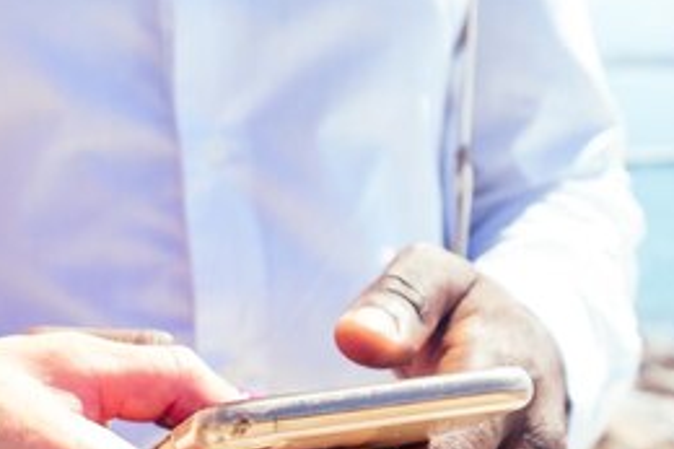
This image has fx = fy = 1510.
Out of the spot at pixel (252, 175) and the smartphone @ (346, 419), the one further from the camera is the spot at pixel (252, 175).
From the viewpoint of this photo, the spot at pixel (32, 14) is 58.1 cm away.
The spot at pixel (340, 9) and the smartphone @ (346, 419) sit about 23.2 cm from each other.
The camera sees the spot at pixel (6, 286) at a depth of 60.6 cm.
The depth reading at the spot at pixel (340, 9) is 58.8 cm.
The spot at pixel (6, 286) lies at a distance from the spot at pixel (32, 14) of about 10.8 cm.
